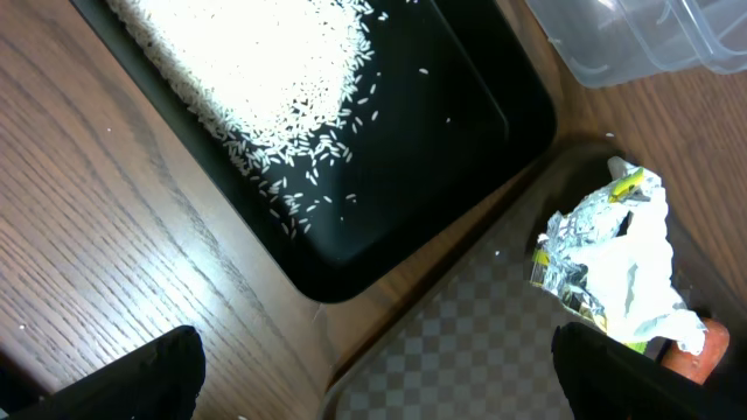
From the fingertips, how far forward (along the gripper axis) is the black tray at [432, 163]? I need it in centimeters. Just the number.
17.3
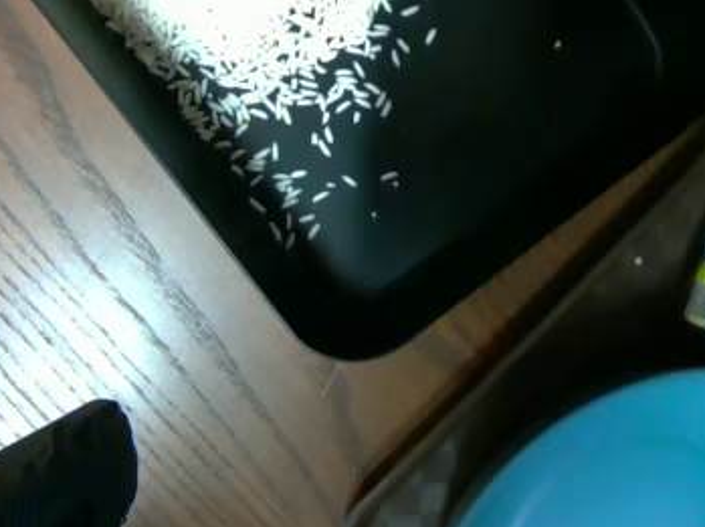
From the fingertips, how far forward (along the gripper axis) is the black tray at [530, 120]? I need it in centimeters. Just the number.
17.3
